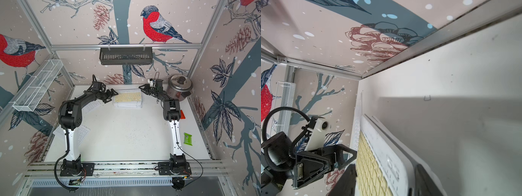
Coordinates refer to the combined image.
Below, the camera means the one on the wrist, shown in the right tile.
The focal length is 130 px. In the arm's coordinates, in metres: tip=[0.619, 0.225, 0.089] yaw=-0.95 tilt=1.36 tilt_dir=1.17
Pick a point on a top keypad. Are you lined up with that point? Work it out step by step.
Top keypad: pixel (381, 162)
Going straight down, the gripper lands at: (400, 171)
Gap right in the image ≈ -0.047 m
Gap up in the image ≈ 0.009 m
Image right, in the arm's axes = (cos(yaw), sin(yaw)) = (cos(-0.95), sin(-0.95)) = (0.582, -0.813)
Image up, in the arm's axes = (-sin(yaw), cos(yaw)) = (0.813, 0.582)
Move = gap right * image right + gap up * image up = -0.047 * (0.582, -0.813) + 0.009 * (0.813, 0.582) = (-0.020, 0.043) m
New position = tip + move = (0.619, 0.225) + (-0.020, 0.043) = (0.599, 0.268) m
Length of the move = sqrt((-0.020)^2 + 0.043^2) = 0.047 m
Lined up (within 0.02 m)? 0.047 >= 0.02, so no
